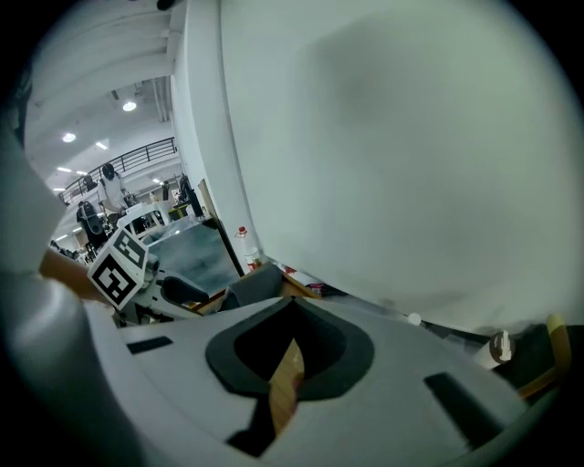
Query: Assess if the spot at (x=368, y=230) is at a larger distance from the camera than the spot at (x=365, y=144). (Y/N)
Result: Y
Query: Assess if the spot at (x=372, y=279) is at a larger distance from the camera than the spot at (x=407, y=274). (Y/N)
Result: Y
Query: Assess if the spot at (x=356, y=295) is at a larger distance from the camera than the spot at (x=380, y=209). (Y/N)
Result: Y
Query: depth of the spot at (x=203, y=233)
Result: about 60.2 cm
